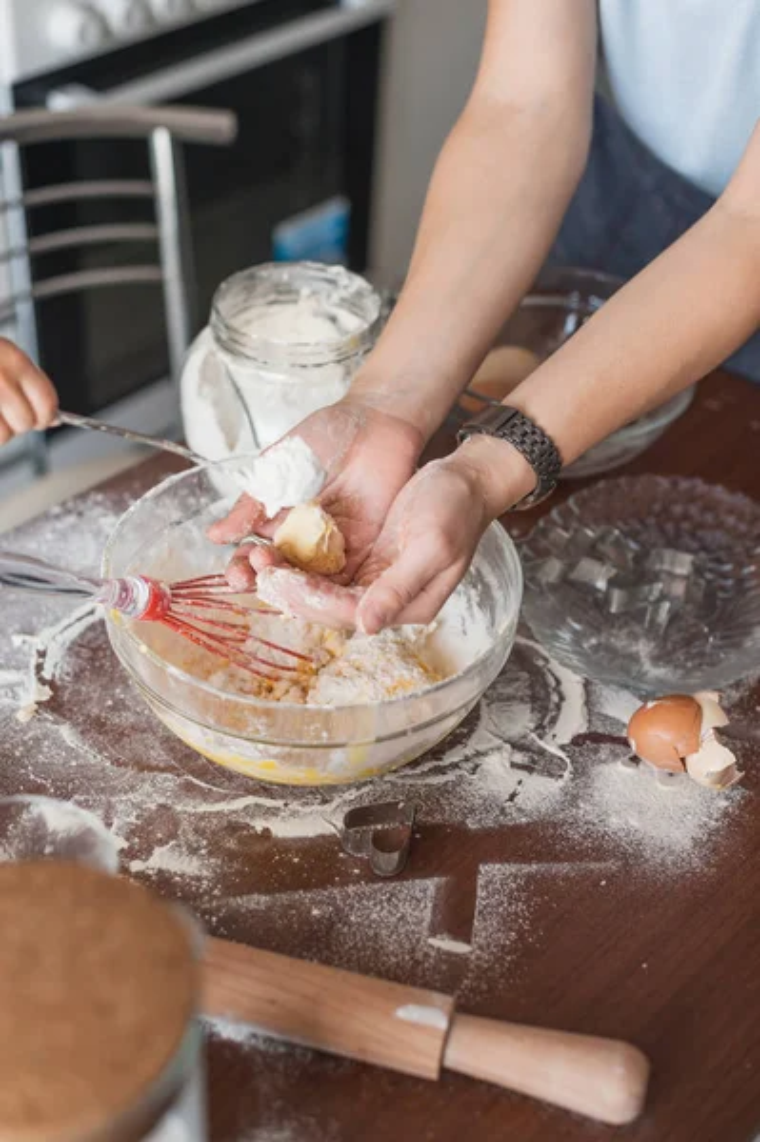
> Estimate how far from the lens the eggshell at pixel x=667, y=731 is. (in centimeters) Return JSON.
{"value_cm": 107.2}
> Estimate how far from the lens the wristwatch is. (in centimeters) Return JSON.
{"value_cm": 115.1}
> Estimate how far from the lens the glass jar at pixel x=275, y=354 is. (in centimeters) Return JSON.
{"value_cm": 120.4}
